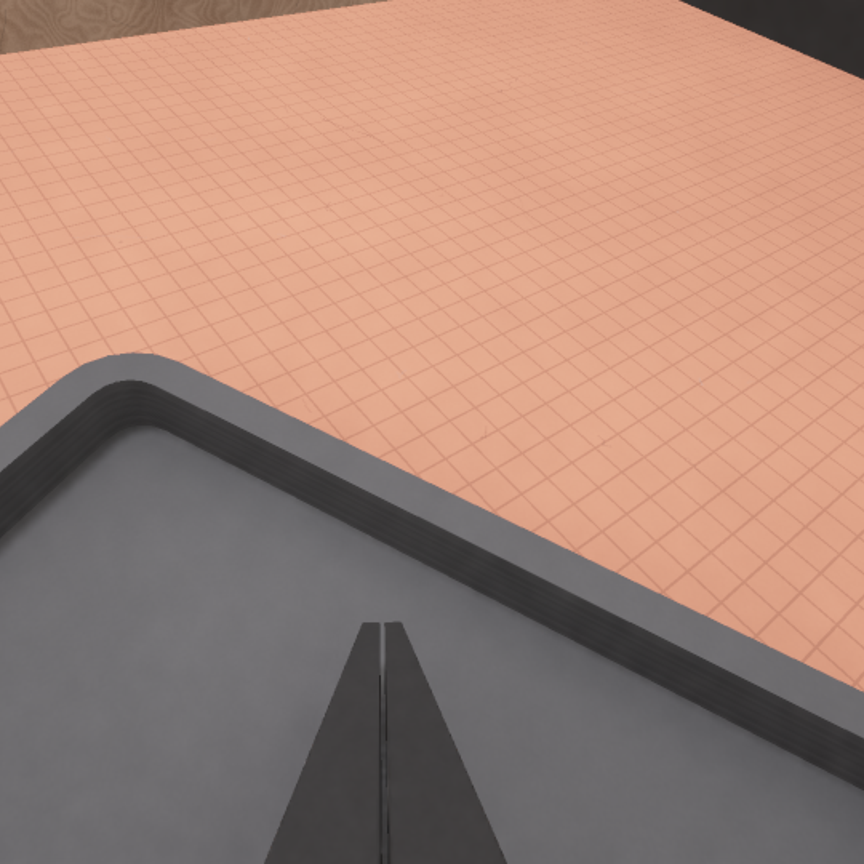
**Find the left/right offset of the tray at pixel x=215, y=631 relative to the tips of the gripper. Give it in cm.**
Compared with the fingertips, the tray at pixel x=215, y=631 sits off to the side by 2.9 centimetres left.

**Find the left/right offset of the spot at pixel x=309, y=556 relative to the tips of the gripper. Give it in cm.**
Compared with the fingertips, the spot at pixel x=309, y=556 sits off to the side by 1.4 centimetres left.

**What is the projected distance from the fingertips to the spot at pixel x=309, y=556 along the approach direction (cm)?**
The forward distance from the fingertips along the tool axis to the spot at pixel x=309, y=556 is 2.2 centimetres.

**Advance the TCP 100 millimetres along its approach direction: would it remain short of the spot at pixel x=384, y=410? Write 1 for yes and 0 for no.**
0

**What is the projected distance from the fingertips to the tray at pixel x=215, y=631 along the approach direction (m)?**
Along where the gripper points, the separation between its tips and the tray at pixel x=215, y=631 is 0.008 metres.

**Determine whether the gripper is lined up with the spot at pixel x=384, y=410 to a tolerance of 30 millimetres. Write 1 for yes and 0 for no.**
1

